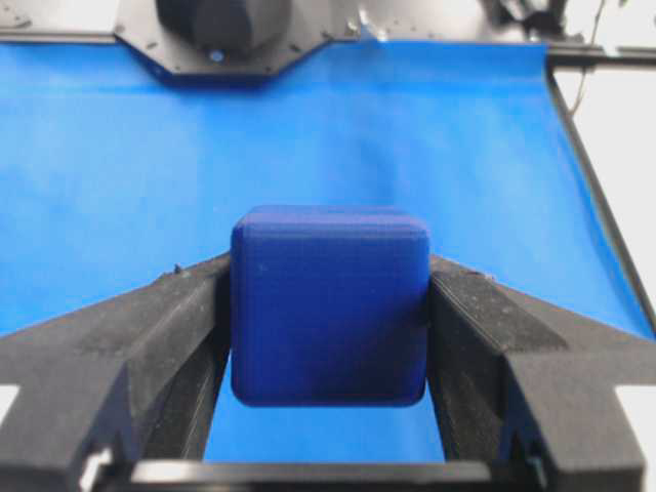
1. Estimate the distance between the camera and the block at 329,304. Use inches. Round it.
5 in.
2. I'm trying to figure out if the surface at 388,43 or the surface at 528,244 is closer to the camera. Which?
The surface at 528,244.
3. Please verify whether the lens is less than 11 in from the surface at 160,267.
No.
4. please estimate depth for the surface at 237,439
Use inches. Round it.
15 in.
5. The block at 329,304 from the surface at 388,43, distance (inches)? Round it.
20 in.
